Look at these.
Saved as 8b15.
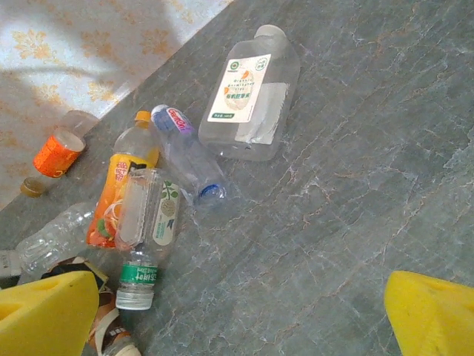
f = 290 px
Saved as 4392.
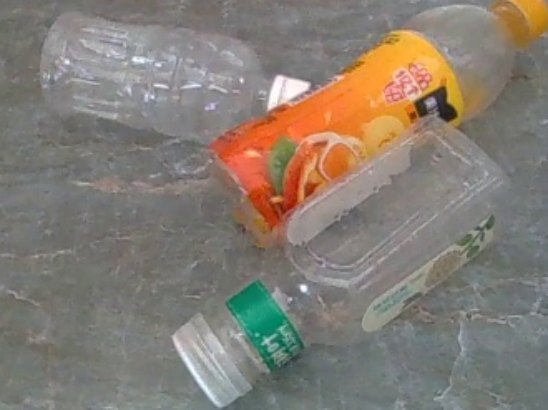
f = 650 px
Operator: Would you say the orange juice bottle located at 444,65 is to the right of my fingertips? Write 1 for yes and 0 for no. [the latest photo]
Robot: 1
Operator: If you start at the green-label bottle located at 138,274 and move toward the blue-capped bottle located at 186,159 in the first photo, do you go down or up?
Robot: up
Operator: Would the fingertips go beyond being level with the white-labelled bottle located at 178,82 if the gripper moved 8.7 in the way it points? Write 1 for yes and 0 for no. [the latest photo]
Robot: 0
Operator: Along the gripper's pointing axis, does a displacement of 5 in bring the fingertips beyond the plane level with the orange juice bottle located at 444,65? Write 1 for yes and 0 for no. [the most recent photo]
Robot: 0
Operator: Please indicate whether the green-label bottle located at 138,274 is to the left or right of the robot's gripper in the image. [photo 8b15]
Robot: left
